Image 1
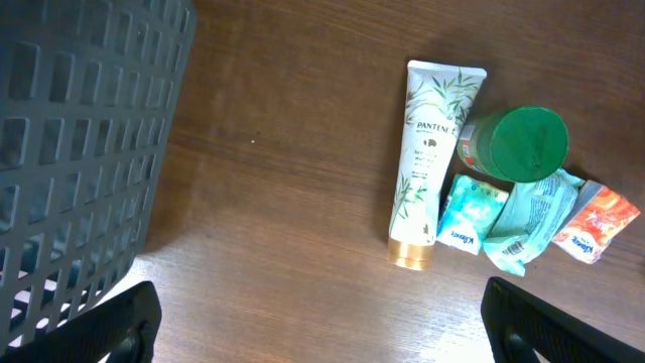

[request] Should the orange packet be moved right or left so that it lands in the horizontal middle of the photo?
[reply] left
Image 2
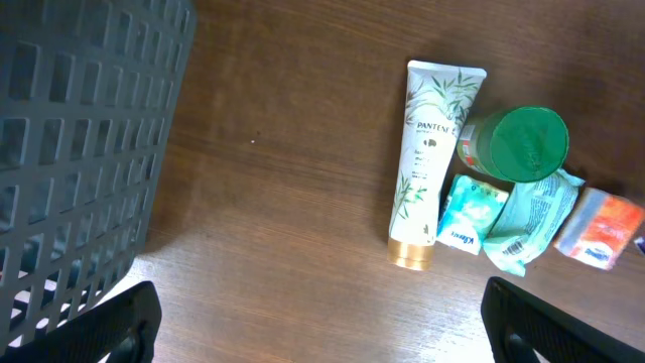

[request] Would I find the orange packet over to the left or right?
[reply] right
